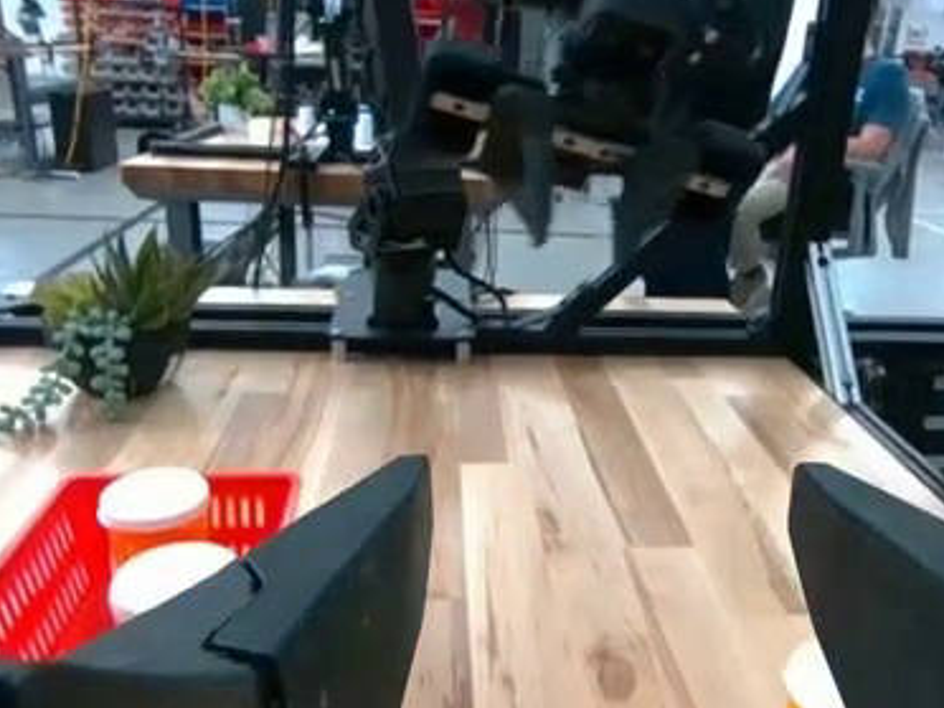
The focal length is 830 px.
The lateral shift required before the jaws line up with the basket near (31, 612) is 0.224 m to the left.
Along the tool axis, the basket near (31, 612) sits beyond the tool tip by 0.183 m.
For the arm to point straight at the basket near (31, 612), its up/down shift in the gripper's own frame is 0.156 m down.
